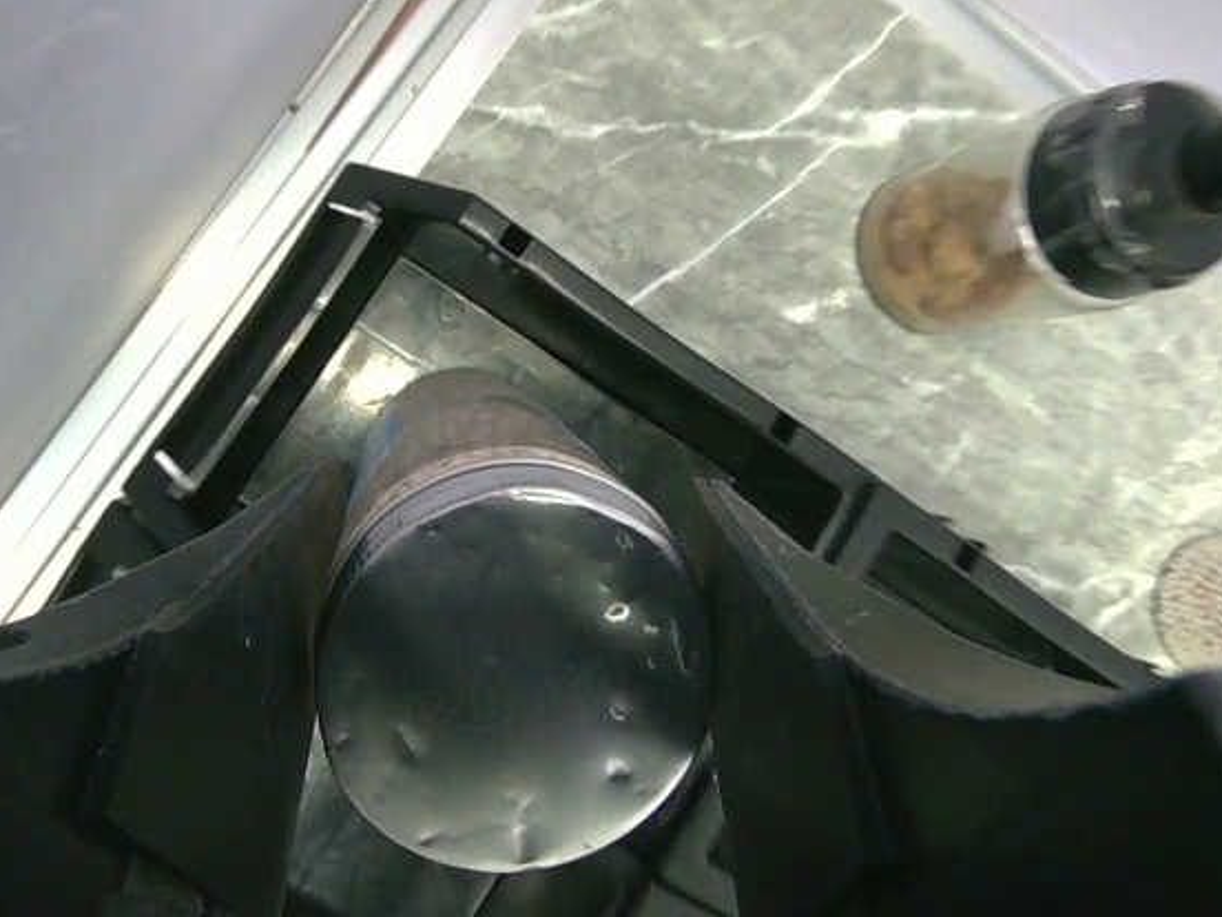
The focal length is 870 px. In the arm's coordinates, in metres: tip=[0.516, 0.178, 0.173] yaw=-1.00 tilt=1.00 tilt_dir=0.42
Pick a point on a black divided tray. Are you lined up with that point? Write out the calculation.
Black divided tray: at (815, 495)
Where the gripper would land if it went straight down: (524, 493)
Offset right in the picture ≈ 0.098 m
Offset up in the picture ≈ -0.001 m
Picture right, in the arm's axes = (cos(yaw), sin(yaw)) = (cos(-1.00), sin(-1.00)) = (0.540, -0.841)
Picture up, in the arm's axes = (-sin(yaw), cos(yaw)) = (0.841, 0.540)
Move = offset right · picture right + offset up · picture up = 0.098 · (0.540, -0.841) + (-0.001) · (0.841, 0.540) = (0.052, -0.083) m
Goal = tip + move = (0.516, 0.178) + (0.052, -0.083) = (0.568, 0.095) m
Length of the move = √(0.052² + (-0.083)²) = 0.098 m
Lined up (within 0.02 m)? 0.098 ≥ 0.02, so no
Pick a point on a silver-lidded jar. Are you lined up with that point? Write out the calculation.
Silver-lidded jar: at (514, 639)
Where the gripper would land if it went straight down: (524, 493)
Offset right in the picture ≈ -0.008 m
Offset up in the picture ≈ -0.018 m
Picture right, in the arm's axes = (cos(yaw), sin(yaw)) = (cos(-1.00), sin(-1.00)) = (0.540, -0.841)
Picture up, in the arm's axes = (-sin(yaw), cos(yaw)) = (0.841, 0.540)
Move = offset right · picture right + offset up · picture up = -0.008 · (0.540, -0.841) + (-0.018) · (0.841, 0.540) = (-0.019, -0.003) m
Goal = tip + move = (0.516, 0.178) + (-0.019, -0.003) = (0.497, 0.175) m
Length of the move = √((-0.019)² + (-0.003)²) = 0.019 m
Lined up (within 0.02 m)? 0.019 < 0.02, so yes
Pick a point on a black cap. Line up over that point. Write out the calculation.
Black cap: at (1145, 173)
Where the gripper would land if it went straight down: (524, 493)
Offset right in the picture ≈ 0.169 m
Offset up in the picture ≈ 0.083 m
Picture right, in the arm's axes = (cos(yaw), sin(yaw)) = (cos(-1.00), sin(-1.00)) = (0.540, -0.841)
Picture up, in the arm's axes = (-sin(yaw), cos(yaw)) = (0.841, 0.540)
Move = offset right · picture right + offset up · picture up = 0.169 · (0.540, -0.841) + 0.083 · (0.841, 0.540) = (0.161, -0.097) m
Goal = tip + move = (0.516, 0.178) + (0.161, -0.097) = (0.677, 0.081) m
Length of the move = √(0.161² + (-0.097)²) = 0.188 m
Lined up before the move (within 0.02 m)? 0.188 ≥ 0.02, so no
